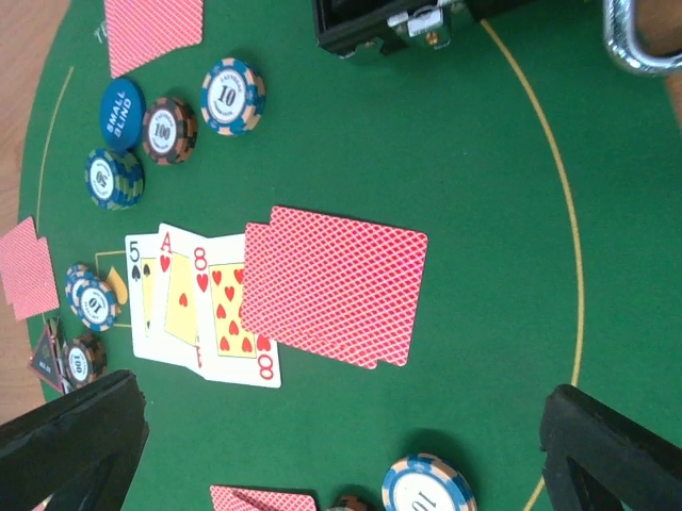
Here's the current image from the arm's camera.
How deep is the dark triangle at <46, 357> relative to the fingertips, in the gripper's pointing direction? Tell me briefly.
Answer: Something like 0.205 meters.
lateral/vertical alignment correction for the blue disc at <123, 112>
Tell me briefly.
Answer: About 0.154 meters left and 0.037 meters up.
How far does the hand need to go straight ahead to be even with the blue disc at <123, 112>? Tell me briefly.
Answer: The blue disc at <123, 112> is 0.222 meters ahead.
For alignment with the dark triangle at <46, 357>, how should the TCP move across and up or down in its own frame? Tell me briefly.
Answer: You'd move 0.258 meters left and 0.161 meters down.
